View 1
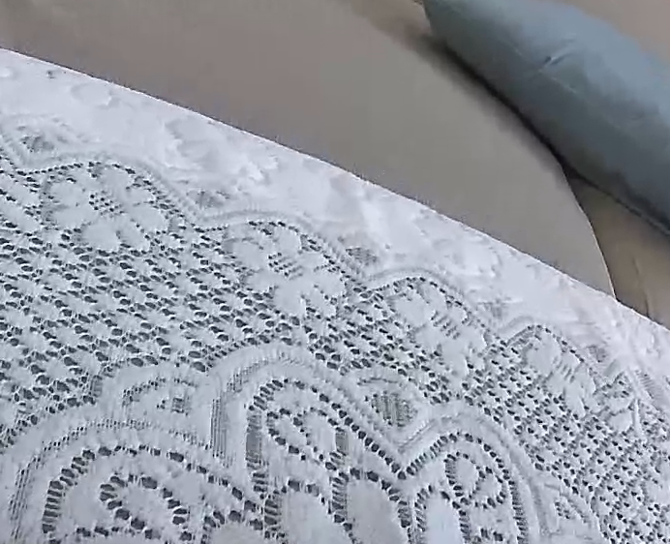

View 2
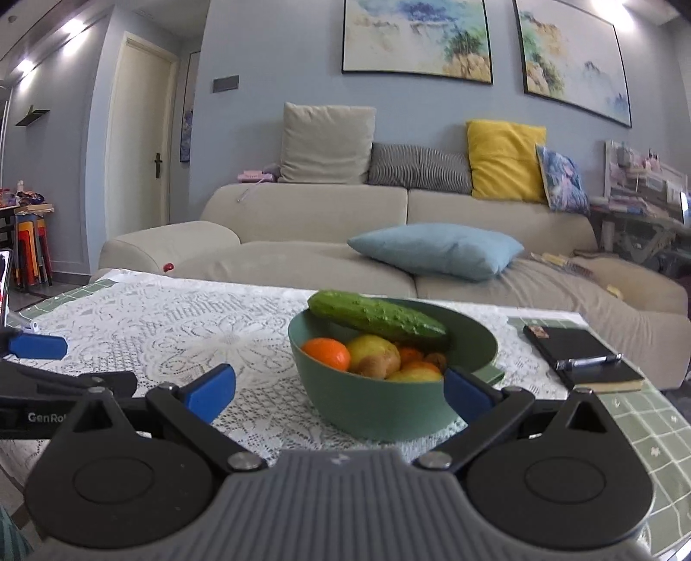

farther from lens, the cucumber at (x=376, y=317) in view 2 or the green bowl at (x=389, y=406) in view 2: The cucumber
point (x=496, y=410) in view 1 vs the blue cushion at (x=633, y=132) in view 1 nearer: Point (x=496, y=410) in view 1
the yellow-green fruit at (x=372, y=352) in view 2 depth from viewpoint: 30.2 cm
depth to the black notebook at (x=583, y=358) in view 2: 35.5 cm
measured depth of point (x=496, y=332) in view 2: 50.1 cm
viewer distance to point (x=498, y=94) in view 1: 68.4 cm
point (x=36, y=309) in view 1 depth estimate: 21.1 cm
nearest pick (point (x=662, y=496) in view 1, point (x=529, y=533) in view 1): Point (x=529, y=533) in view 1
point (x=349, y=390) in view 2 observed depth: 22.6 cm
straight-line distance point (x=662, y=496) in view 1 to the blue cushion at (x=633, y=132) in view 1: 41.2 cm
